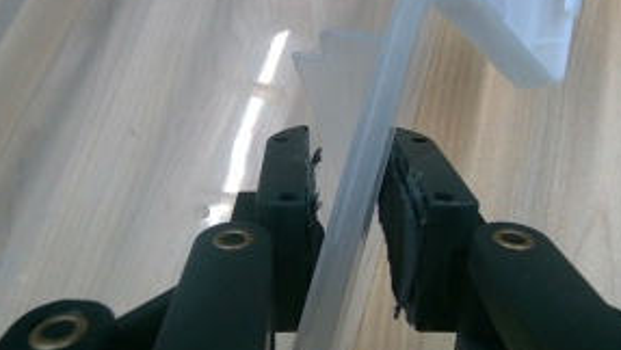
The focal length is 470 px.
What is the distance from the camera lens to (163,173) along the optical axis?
196 millimetres

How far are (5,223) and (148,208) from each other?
0.07 metres

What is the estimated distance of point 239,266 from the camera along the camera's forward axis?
7.0 cm

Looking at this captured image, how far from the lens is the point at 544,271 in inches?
2.63

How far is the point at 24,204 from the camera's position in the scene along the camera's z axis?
0.20 metres

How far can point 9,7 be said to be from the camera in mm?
248

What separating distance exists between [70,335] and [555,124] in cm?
17.2

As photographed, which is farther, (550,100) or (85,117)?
(85,117)

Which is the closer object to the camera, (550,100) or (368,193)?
(368,193)

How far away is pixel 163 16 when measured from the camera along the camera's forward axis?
22.7 centimetres

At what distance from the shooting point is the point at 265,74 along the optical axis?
0.672 ft

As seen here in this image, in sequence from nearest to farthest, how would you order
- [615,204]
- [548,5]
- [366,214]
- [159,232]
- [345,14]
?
[366,214], [548,5], [615,204], [159,232], [345,14]

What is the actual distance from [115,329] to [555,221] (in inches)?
5.87

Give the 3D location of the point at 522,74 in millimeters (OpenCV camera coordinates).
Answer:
(60, -29, 132)

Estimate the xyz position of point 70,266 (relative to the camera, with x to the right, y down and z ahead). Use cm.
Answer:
(-9.6, 3.7, 18.9)

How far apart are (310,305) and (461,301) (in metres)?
0.03

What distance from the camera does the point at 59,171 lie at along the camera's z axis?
0.675 ft

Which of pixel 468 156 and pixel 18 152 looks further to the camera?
pixel 18 152

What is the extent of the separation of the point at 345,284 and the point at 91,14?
0.21 meters

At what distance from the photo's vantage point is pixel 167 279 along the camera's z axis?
7.06 inches

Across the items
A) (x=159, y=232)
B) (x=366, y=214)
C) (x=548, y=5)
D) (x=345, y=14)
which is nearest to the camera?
(x=366, y=214)

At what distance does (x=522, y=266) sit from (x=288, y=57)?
15.7cm

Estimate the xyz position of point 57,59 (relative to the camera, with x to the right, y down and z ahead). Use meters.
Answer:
(-0.124, -0.057, 0.229)
